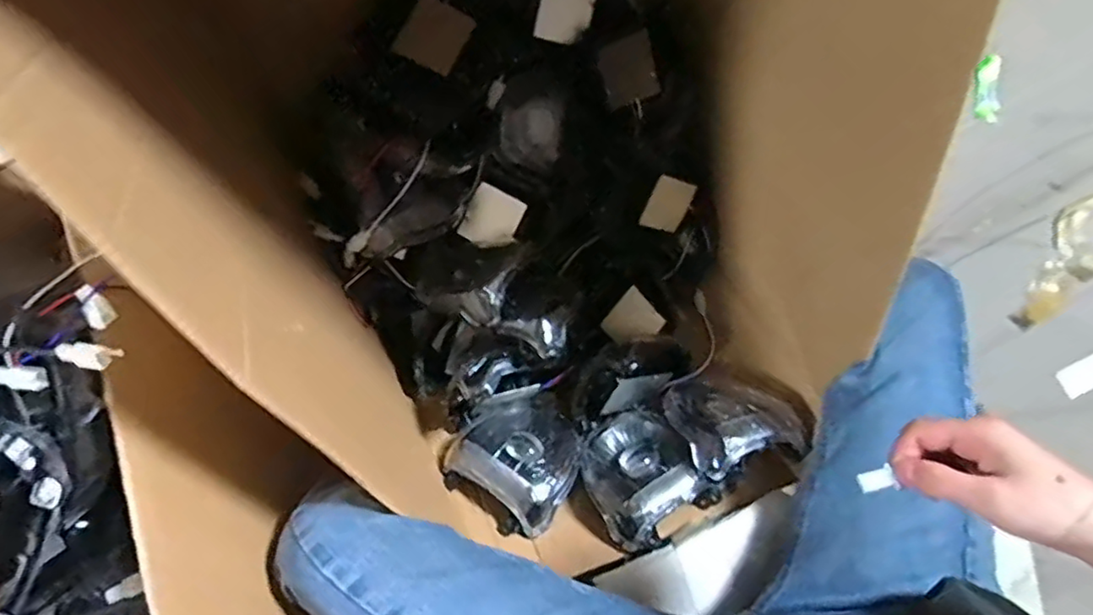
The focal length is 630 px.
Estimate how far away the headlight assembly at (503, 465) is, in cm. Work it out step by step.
Edges: (552, 392), (478, 487)
Real size ≈ 13.1 cm
Size in the image = √((552 - 478)² + (487 - 392)²) = 120 px
Distance = focal length · real size / size in the image = 630 · 13.1 / 120 = 68.8 cm
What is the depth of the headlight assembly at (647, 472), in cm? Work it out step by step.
Edges: (596, 426), (660, 543)
Real size ≈ 13.9 cm
Size in the image = √((660 - 596)² + (543 - 426)²) = 133 px
Distance = focal length · real size / size in the image = 630 · 13.9 / 133 = 65.8 cm
